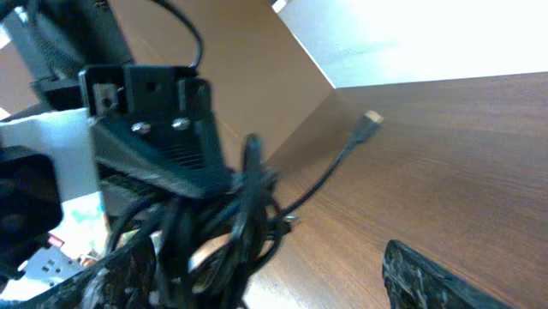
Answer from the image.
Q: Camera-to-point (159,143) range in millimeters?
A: 150 millimeters
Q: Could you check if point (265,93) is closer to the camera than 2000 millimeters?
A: yes
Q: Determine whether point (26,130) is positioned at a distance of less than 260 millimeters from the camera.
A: yes
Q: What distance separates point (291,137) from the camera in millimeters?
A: 1059 millimeters
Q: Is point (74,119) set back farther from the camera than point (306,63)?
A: no
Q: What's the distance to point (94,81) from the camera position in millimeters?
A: 149 millimeters
